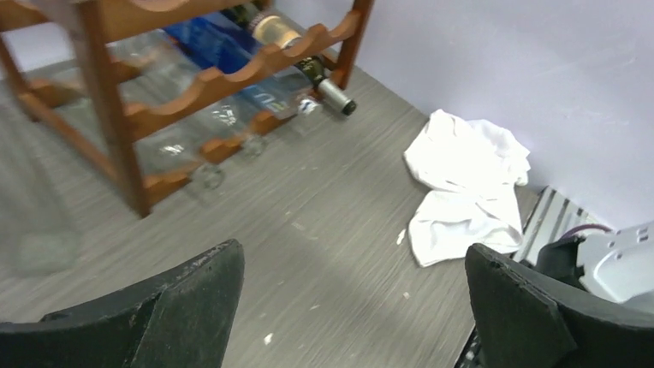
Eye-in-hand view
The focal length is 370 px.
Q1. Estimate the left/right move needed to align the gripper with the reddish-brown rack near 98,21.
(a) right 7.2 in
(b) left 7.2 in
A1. (b)

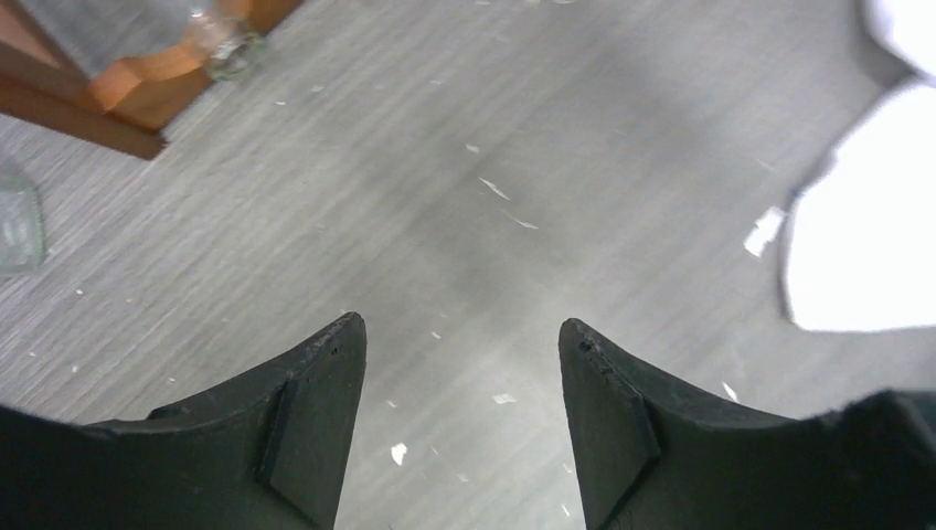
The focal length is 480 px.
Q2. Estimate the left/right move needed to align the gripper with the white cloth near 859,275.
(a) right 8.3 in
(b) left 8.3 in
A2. (a)

